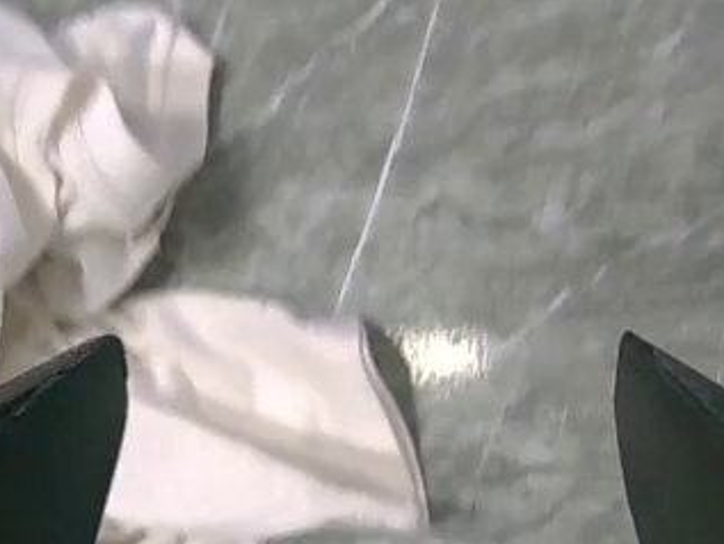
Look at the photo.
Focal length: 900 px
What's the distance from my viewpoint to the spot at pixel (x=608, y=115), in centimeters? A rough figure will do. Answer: 33 cm
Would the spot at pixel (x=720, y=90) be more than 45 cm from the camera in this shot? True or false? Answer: false
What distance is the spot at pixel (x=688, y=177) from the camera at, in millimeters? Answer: 318 mm
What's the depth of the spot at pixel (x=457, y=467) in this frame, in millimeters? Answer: 326 mm
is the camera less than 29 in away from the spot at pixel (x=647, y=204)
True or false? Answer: true
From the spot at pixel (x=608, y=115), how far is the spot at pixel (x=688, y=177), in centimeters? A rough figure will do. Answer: 4 cm
